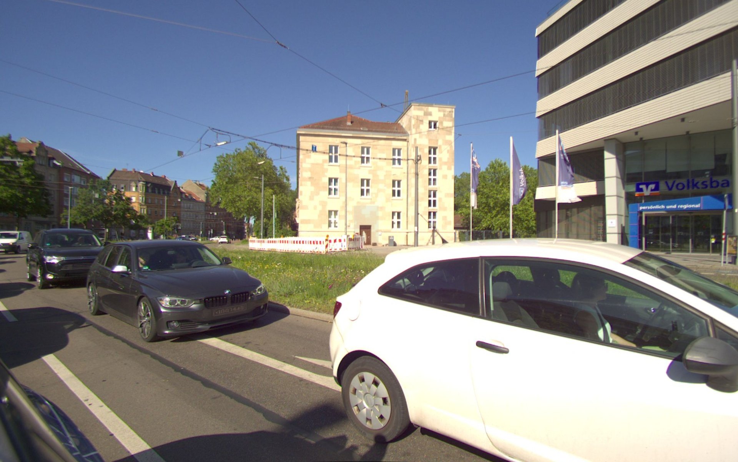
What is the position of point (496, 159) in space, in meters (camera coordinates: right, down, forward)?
(24.14, -12.32, 69.57)

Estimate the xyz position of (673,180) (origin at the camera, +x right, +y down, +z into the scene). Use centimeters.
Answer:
(2208, -341, 2728)

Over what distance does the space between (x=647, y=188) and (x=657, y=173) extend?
1174 millimetres

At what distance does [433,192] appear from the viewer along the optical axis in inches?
1691

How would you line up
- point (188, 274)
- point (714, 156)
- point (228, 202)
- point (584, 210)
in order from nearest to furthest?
point (188, 274)
point (714, 156)
point (584, 210)
point (228, 202)

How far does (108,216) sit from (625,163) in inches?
3088

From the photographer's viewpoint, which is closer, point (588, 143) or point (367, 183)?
point (588, 143)

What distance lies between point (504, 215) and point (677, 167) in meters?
38.4

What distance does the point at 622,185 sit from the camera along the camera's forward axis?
96.1 feet

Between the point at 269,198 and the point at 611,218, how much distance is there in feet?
165

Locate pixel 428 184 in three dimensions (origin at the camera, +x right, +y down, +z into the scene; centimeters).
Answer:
(720, -479, 4250)

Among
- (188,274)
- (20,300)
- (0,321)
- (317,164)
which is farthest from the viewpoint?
(317,164)

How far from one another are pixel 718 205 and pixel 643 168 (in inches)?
228

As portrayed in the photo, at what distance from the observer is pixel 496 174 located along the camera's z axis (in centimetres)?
6676

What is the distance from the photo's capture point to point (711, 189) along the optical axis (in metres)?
28.0

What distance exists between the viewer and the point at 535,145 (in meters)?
35.1

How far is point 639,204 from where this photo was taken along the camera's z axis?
1052 inches

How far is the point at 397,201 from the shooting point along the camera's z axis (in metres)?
43.4

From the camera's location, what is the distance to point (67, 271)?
10.5 meters

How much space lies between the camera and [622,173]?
29242 mm

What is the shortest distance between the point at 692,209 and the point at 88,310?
3190cm
